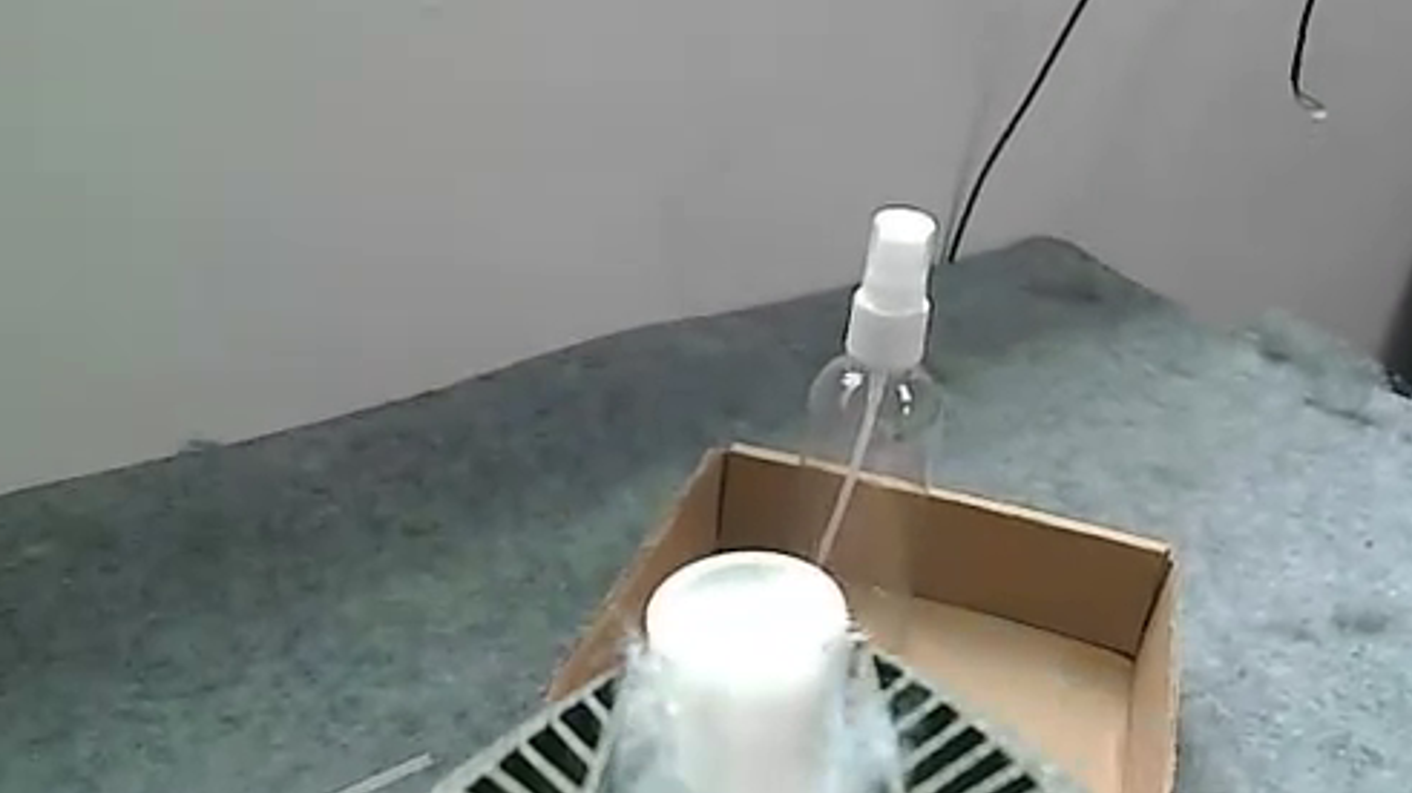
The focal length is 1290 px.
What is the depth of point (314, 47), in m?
0.465
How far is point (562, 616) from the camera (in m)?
0.441
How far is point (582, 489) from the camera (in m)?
0.509
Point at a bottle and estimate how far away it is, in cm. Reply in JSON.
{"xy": [875, 400], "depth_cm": 39.3}
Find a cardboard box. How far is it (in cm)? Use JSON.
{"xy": [1039, 616], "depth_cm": 44.6}
